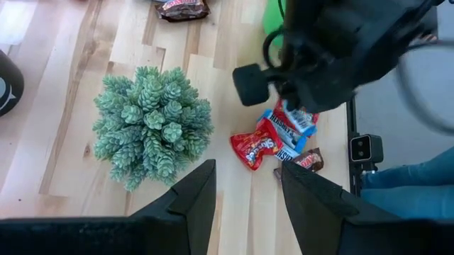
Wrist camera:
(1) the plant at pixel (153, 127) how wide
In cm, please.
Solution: 13.2 cm
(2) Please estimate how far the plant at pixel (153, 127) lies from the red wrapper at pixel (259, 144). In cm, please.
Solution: 19.0 cm
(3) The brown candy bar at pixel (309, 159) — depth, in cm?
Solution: 38.8 cm
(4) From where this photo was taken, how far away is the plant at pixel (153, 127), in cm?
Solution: 24.1 cm
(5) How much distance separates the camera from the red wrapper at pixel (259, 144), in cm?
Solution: 37.8 cm
